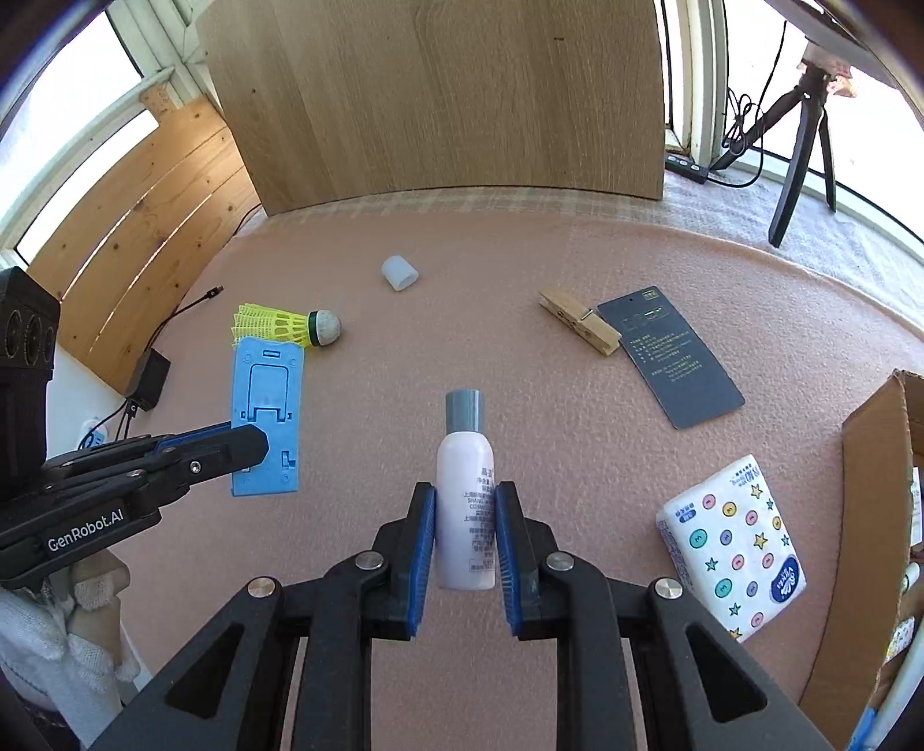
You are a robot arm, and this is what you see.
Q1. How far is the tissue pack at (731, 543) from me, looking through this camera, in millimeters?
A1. 106 mm

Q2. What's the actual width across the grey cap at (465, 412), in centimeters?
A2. 1.4 cm

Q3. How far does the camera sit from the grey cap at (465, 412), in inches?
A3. 5.1 in

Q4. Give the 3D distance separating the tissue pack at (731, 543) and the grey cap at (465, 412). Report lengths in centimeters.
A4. 12.3 cm

